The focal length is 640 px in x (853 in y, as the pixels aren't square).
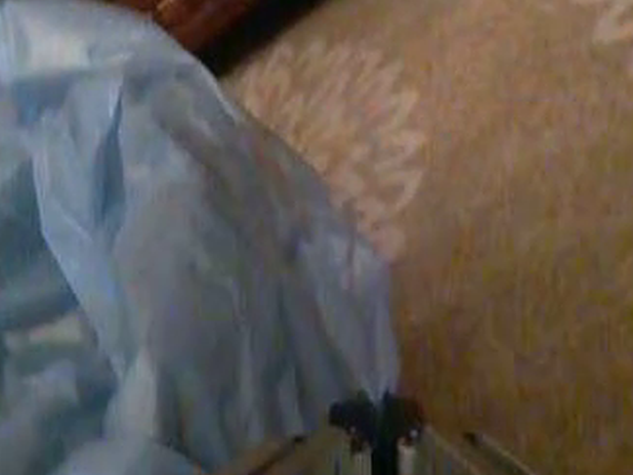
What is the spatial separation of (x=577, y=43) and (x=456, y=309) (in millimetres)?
215

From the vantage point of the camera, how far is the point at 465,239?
491mm

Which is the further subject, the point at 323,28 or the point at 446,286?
the point at 323,28

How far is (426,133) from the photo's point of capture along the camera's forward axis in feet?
1.886

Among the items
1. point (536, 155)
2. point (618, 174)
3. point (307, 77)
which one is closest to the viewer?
point (618, 174)

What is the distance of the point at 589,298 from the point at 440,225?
0.431 ft

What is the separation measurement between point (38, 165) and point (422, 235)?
1.079ft

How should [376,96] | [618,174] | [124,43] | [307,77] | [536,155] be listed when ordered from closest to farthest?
1. [124,43]
2. [618,174]
3. [536,155]
4. [376,96]
5. [307,77]

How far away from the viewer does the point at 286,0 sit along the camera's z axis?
84.5cm

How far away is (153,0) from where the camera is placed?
0.694 m

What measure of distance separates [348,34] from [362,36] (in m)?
0.021

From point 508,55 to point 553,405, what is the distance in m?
0.273

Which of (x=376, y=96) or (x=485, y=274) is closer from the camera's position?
(x=485, y=274)

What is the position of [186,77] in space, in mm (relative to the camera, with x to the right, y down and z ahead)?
(-52, -49, 256)

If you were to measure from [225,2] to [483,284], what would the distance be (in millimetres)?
393

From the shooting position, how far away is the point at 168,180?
0.215m

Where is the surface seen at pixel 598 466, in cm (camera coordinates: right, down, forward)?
(16.1, 9.7, 35.9)

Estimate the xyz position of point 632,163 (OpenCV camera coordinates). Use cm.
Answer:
(22.7, -4.0, 44.8)

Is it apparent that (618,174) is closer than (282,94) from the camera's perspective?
Yes

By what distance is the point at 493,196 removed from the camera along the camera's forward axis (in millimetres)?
500

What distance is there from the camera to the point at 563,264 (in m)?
0.436

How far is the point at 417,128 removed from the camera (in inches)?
23.10

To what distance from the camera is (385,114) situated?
24.48 inches
